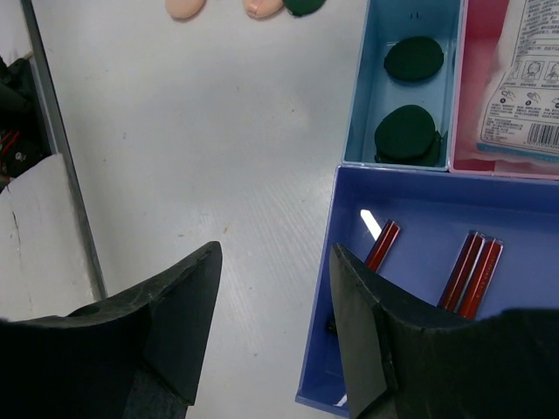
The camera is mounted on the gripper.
### Suppose a robot drags the green disc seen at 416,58 a little to the right. Relative to the image, is that away from the centre or toward the centre?
away from the centre

### Looking at this photo's reflection in a mirror, which side of the picture is the blue tray seen at 435,207 on, left or right?
left

